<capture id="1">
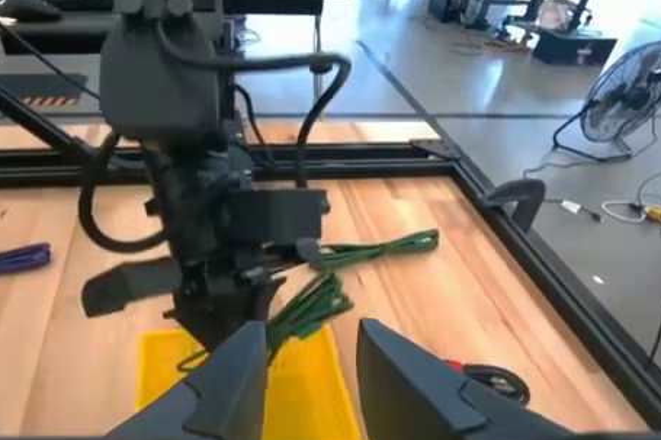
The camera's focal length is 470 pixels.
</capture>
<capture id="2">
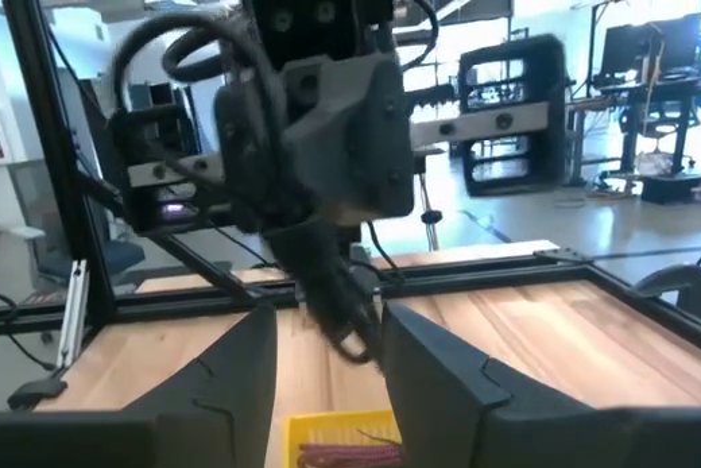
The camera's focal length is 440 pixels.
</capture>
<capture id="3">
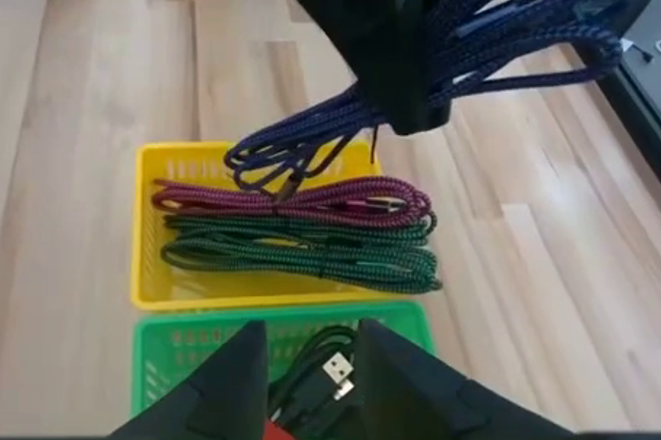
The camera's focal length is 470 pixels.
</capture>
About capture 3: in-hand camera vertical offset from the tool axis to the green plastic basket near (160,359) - Down by 3 inches
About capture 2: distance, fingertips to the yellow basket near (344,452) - 9 inches
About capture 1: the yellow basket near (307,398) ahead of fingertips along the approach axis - 9 inches
